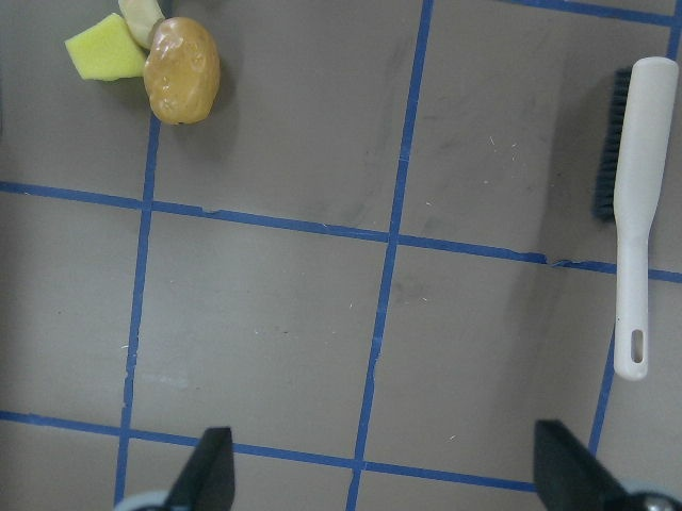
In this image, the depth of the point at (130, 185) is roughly 484 millimeters.
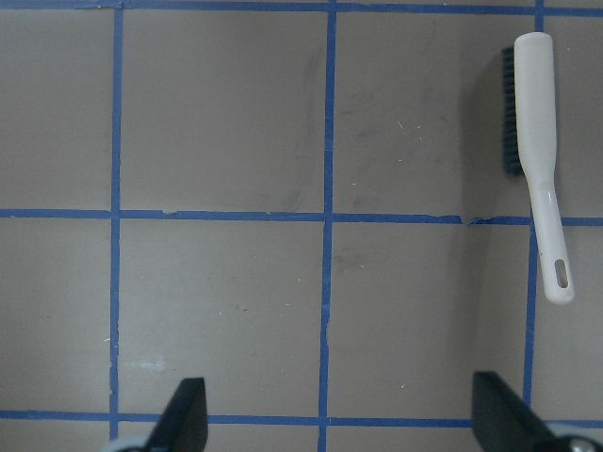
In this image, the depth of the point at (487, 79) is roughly 493 millimeters.
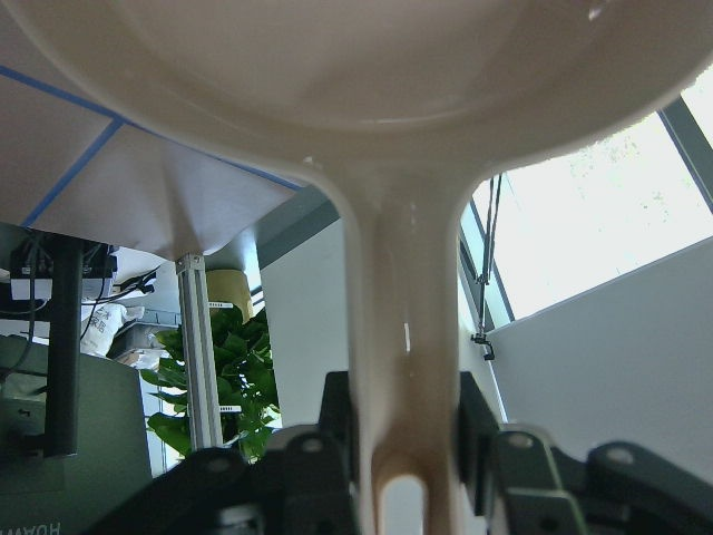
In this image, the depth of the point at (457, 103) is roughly 191 millimeters.
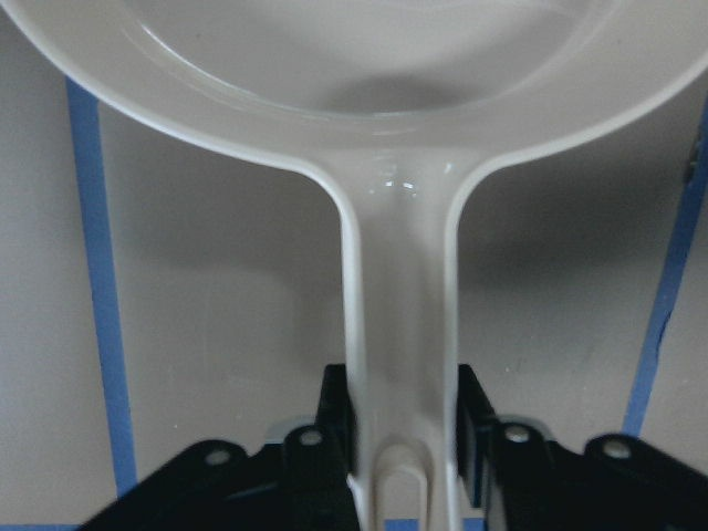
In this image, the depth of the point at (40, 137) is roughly 189 millimeters.
